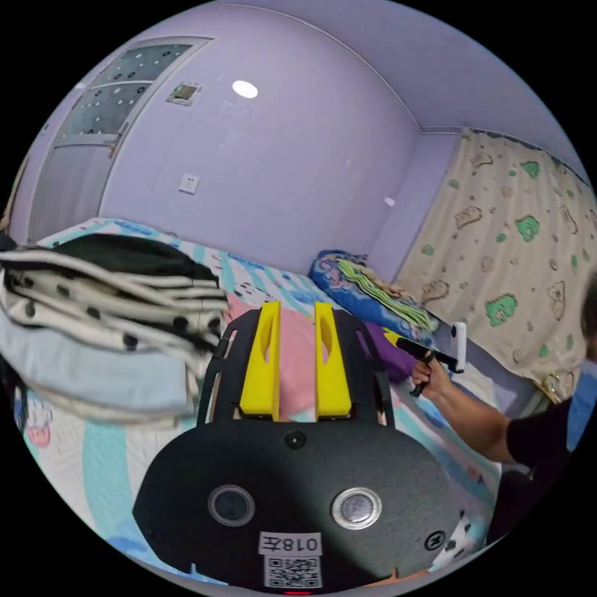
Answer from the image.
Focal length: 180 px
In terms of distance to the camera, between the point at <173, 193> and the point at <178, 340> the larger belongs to the point at <173, 193>.
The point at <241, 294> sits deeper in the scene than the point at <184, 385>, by 57.5 cm.
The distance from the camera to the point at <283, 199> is 133.1 cm.
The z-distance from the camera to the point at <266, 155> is 109.7 cm.
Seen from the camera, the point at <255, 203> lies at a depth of 125.0 cm.
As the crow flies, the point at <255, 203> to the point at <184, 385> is 138.2 cm.
